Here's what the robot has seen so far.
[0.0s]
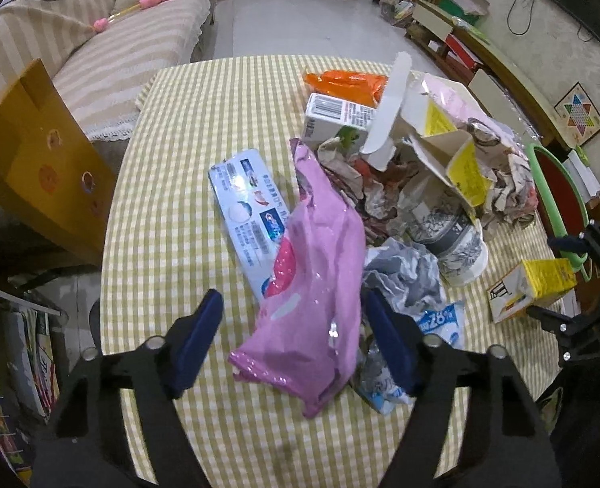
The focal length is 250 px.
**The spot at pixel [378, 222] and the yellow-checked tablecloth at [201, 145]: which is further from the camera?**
the yellow-checked tablecloth at [201, 145]

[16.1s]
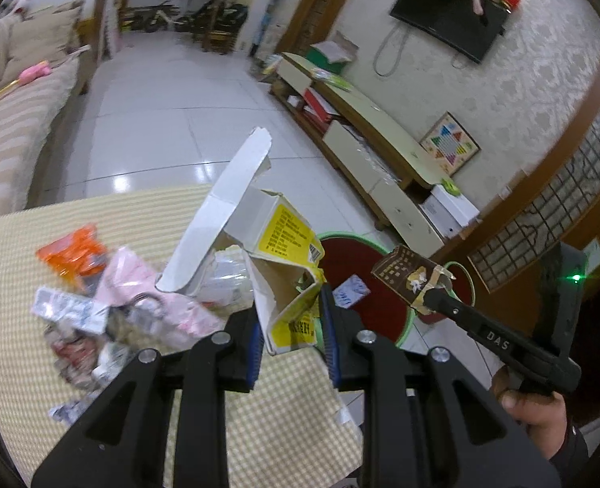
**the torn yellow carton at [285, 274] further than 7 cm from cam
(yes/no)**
yes

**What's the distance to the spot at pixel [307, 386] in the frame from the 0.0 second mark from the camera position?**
8.9 cm

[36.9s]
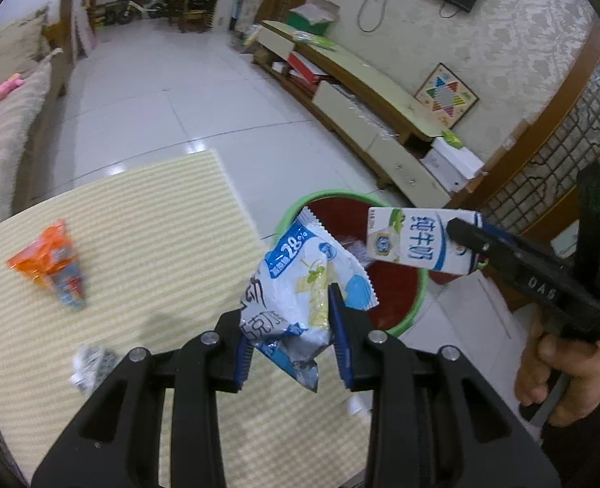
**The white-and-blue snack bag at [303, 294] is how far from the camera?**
10.5 cm

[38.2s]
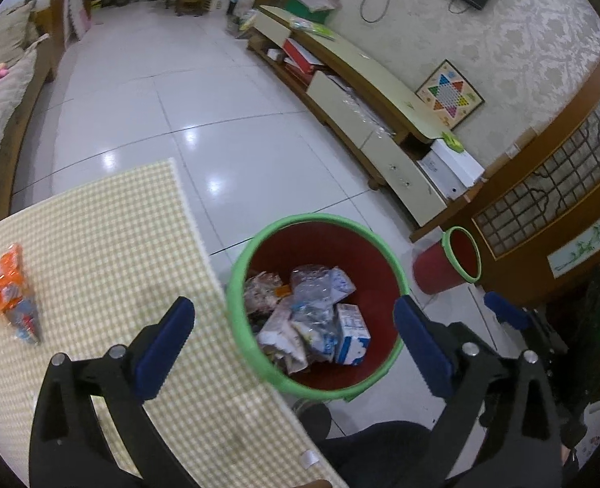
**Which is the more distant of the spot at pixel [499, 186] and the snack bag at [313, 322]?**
the spot at pixel [499, 186]

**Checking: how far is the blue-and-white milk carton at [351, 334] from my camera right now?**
31.4 cm

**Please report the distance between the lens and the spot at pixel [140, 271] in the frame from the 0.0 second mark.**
15.9 cm

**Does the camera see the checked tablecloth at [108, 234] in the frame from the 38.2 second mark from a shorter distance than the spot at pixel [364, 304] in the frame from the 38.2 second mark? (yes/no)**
yes

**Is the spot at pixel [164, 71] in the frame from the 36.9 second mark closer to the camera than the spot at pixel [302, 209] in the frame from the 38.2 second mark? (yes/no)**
no

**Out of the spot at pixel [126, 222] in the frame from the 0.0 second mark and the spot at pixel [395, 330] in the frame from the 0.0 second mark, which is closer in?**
the spot at pixel [395, 330] in the frame from the 0.0 second mark

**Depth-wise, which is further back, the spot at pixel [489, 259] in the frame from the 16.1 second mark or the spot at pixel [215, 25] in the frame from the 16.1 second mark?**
the spot at pixel [215, 25] in the frame from the 16.1 second mark

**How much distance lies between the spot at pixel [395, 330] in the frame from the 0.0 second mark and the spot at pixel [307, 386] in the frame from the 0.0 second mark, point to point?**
4.3 cm

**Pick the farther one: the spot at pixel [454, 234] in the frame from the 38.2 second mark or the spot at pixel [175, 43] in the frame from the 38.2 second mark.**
the spot at pixel [175, 43] in the frame from the 38.2 second mark

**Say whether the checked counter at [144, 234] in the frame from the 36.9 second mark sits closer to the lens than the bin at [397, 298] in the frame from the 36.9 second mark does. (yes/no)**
yes

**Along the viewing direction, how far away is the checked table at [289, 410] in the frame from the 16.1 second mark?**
26.0 cm

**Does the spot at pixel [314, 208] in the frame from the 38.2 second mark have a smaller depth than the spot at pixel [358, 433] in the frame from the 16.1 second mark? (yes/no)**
no

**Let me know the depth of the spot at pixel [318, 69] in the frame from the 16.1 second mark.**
133.9 cm

